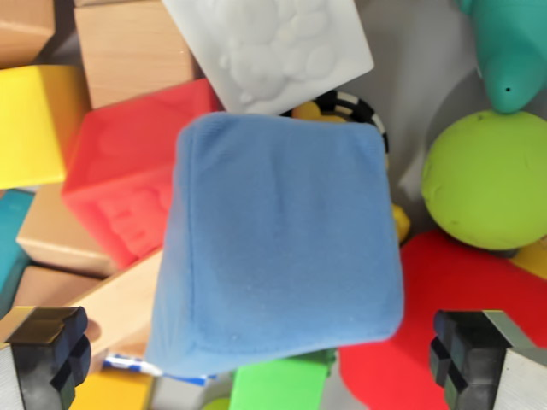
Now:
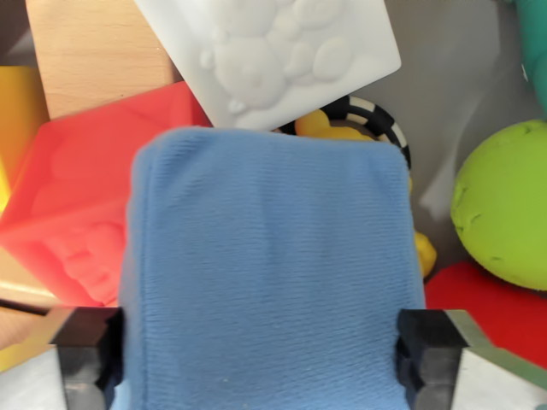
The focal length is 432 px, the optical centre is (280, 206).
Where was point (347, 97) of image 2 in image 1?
[334, 92]
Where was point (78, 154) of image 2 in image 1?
[119, 136]
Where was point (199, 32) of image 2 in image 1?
[219, 41]
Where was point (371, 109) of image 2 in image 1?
[355, 102]
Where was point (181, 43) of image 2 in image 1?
[205, 49]
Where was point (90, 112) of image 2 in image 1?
[125, 103]
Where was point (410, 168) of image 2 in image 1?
[388, 152]
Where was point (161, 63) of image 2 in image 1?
[184, 64]
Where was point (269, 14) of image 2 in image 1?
[272, 28]
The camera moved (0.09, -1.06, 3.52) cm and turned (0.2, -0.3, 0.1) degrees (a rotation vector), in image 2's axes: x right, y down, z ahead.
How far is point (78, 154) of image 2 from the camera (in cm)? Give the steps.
Match in image 1: (119, 136)
Lens distortion: small
Without the rotation = (119, 136) rotated by (-0.2, 0.3, -0.1) degrees = (122, 138)
Parallax in x = 122 - 78 = 44 px
Pixels from centre = 122 - 280 = -158 px
Depth = (focal length * move right - pixels from centre * move ahead) / parallax = (432 * 0.09 - (-158) * 3.52) / 44 = (38.88 - (-556.16)) / 44 = 595.04 / 44 = 13.5 cm
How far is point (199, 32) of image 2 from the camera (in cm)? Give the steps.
Match in image 1: (219, 41)
Lens distortion: small
Without the rotation = (219, 41) rotated by (-0.2, 0.3, -0.1) degrees = (221, 43)
Parallax in x = 221 - 199 = 22 px
Pixels from centre = 221 - 280 = -59 px
Depth = (focal length * move right - pixels from centre * move ahead) / parallax = (432 * 0.09 - (-59) * 3.52) / 22 = (38.88 - (-207.68)) / 22 = 246.56 / 22 = 11.2 cm
